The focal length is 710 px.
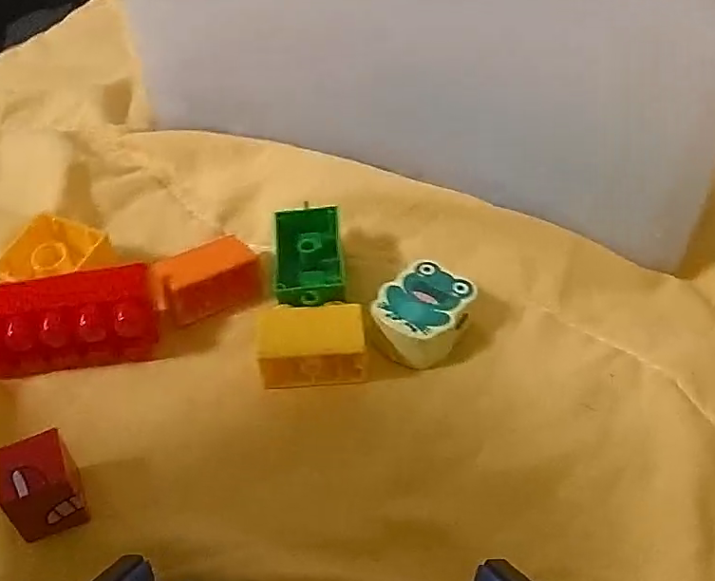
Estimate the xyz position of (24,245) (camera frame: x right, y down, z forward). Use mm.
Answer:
(-115, -19, 227)

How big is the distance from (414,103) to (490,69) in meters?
0.033

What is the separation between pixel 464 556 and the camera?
16.3 centimetres

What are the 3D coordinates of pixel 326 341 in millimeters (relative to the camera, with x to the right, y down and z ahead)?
(-9, 14, 202)

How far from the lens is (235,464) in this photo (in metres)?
0.185

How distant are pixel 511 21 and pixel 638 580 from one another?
0.533ft

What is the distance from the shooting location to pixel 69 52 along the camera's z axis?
0.390 m

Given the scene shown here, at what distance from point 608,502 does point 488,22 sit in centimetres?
14.6

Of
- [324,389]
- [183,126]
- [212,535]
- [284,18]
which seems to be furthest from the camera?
[183,126]

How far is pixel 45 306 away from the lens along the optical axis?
202 millimetres

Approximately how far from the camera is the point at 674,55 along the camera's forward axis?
0.612 feet

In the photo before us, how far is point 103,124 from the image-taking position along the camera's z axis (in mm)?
313

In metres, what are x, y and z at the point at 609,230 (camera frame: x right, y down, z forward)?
(0.089, -0.023, 0.241)

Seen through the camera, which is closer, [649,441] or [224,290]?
[649,441]

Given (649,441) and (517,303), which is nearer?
(649,441)

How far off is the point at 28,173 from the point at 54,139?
22 mm

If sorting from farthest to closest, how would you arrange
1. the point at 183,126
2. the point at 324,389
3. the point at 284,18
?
the point at 183,126 > the point at 284,18 > the point at 324,389

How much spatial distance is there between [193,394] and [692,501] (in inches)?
5.79

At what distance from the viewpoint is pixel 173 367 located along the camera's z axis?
0.213 m

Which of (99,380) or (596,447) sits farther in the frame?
(99,380)

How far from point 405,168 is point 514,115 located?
51 mm

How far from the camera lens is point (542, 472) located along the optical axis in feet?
0.595

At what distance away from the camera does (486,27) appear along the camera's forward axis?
21.0 cm
